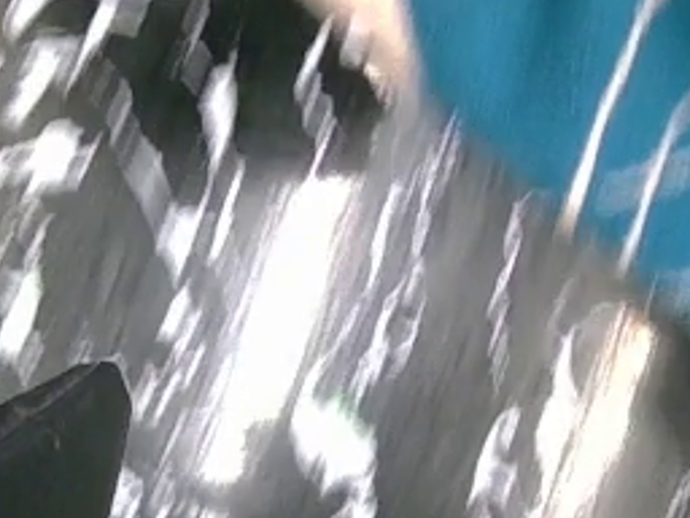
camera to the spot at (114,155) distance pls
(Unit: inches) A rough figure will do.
10 inches.
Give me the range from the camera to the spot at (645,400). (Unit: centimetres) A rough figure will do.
29 centimetres.
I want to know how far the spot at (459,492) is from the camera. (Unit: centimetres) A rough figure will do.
29 centimetres.
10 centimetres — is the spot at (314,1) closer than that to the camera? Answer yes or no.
No.
